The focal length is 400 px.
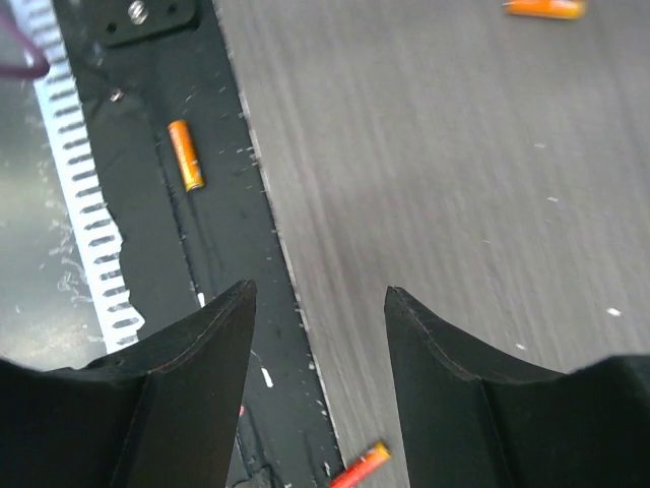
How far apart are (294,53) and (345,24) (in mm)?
38

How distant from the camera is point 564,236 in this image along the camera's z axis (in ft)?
0.810

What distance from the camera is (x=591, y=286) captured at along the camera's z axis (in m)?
0.247

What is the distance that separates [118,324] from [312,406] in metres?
0.135

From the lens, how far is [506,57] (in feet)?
0.813

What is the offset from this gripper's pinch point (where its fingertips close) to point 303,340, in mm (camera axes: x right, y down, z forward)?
(-12, 43, 102)

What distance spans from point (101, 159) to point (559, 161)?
11.44 inches

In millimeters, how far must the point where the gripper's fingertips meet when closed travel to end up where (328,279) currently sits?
103

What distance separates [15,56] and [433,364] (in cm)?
31.8

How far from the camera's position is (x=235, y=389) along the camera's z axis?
0.390 ft

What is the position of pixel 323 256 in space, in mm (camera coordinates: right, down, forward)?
(-2, 8, 252)

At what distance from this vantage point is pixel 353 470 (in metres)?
0.244

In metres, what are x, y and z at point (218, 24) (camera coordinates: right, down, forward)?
(-0.069, -0.141, 0.254)

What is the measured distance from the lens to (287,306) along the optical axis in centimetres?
25.2

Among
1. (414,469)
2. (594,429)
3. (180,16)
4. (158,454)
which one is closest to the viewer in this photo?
(594,429)

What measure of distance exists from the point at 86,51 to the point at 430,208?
241 mm

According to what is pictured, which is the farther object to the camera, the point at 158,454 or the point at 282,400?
the point at 282,400

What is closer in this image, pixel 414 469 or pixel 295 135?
pixel 414 469

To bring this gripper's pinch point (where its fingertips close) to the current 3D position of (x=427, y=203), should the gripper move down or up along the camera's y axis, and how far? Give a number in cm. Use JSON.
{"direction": "up", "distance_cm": 4.3}

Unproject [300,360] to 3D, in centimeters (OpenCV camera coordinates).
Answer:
(-1.7, 7.4, 25.2)

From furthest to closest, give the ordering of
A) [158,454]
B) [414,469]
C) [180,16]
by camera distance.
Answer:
1. [180,16]
2. [414,469]
3. [158,454]

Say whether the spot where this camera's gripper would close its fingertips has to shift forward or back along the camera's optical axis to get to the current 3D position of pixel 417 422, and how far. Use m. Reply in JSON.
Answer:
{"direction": "back", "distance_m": 0.054}

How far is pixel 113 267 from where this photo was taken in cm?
25.3

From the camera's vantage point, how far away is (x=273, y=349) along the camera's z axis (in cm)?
25.2

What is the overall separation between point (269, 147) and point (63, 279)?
0.158m

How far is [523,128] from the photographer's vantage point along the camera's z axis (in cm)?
24.8

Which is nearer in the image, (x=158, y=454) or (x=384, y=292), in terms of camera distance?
(x=158, y=454)
